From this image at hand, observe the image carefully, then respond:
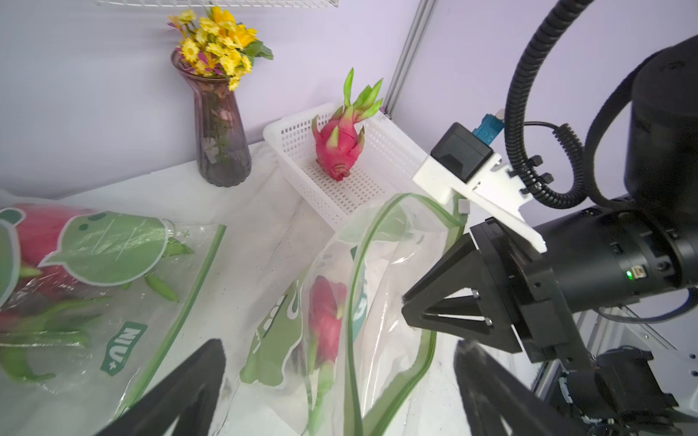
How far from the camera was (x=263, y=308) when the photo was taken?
15.46 inches

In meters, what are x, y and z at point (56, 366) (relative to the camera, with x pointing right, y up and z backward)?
(-0.323, -0.159, -0.274)

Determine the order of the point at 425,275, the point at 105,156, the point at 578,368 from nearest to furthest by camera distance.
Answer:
the point at 578,368 → the point at 425,275 → the point at 105,156

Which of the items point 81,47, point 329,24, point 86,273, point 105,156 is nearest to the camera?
point 86,273

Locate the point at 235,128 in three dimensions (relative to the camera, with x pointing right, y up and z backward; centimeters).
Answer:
(-19.4, 14.6, -43.9)

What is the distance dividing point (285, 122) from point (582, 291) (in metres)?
0.497

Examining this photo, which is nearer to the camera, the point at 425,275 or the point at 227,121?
the point at 425,275

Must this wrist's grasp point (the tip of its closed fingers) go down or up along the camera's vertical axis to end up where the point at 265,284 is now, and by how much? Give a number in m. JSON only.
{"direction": "down", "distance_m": 0.060}

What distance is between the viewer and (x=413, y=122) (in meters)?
0.827

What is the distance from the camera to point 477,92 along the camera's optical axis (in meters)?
0.648

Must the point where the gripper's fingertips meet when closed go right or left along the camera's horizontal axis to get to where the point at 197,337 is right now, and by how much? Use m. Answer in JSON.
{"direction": "left", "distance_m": 0.210}

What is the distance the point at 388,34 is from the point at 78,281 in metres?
0.779

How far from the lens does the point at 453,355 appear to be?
1.391ft

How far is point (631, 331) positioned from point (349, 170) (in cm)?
71.6

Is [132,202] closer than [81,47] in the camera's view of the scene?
No

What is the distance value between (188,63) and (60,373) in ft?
1.253

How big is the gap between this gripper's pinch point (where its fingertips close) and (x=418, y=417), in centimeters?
36.7

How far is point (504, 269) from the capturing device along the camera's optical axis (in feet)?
0.519

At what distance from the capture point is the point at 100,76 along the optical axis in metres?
0.360

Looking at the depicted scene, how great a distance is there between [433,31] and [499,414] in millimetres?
829

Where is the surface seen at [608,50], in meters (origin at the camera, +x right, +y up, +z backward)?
(0.497, 0.289, -0.457)

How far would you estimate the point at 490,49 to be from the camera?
59.3 centimetres

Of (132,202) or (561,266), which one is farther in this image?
(132,202)

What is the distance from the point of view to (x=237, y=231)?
1.498 feet

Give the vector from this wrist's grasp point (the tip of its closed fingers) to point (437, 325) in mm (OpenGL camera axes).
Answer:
(74, -31, -98)

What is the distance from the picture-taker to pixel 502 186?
0.522 ft

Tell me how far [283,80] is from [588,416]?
79.7 cm
